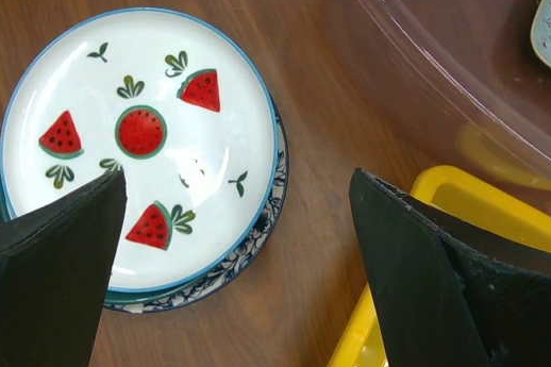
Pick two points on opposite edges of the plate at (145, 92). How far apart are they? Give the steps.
Real size ~ 20.4 cm
Edge pixels: (33, 62), (252, 226)
Size in the image = sqrt((252 - 33)**2 + (226 - 62)**2) = 274 px
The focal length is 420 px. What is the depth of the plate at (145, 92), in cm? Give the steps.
Distance = focal length * real size / size in the image = 420 * 20.4 / 274 = 31.3 cm
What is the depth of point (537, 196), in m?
0.324
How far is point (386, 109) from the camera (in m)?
0.347
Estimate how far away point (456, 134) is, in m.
0.339
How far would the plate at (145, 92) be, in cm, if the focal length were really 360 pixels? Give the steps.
Distance = focal length * real size / size in the image = 360 * 20.4 / 274 = 26.8 cm
